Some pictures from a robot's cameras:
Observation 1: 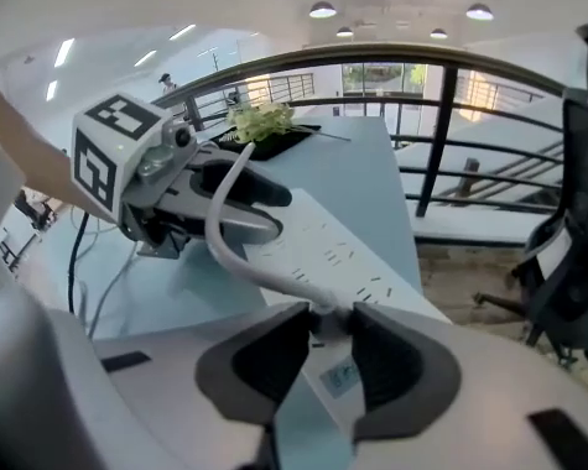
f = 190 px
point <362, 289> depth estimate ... 12.8 cm
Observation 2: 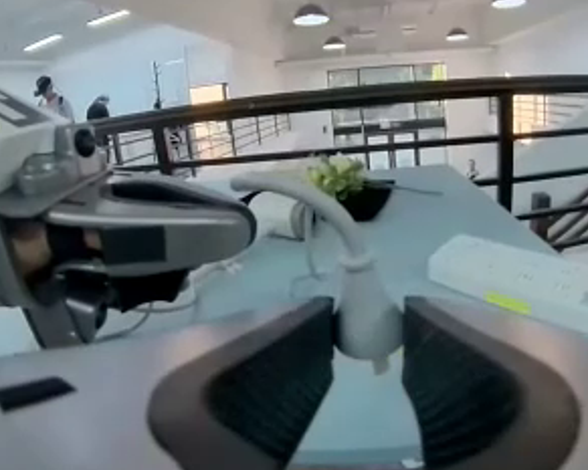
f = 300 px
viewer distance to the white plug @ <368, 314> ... 11.2 cm
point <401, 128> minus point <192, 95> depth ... 152.7 cm
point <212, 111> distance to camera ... 111.7 cm
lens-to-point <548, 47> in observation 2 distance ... 346.0 cm
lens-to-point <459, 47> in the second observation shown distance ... 542.5 cm
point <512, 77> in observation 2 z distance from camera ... 81.4 cm
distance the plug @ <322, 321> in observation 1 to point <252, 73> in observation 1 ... 103.9 cm
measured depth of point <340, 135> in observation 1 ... 42.5 cm
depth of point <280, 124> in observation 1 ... 44.8 cm
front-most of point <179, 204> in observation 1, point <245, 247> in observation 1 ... point <179, 204> in observation 1
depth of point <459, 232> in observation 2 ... 46.0 cm
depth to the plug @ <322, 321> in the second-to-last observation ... 10.5 cm
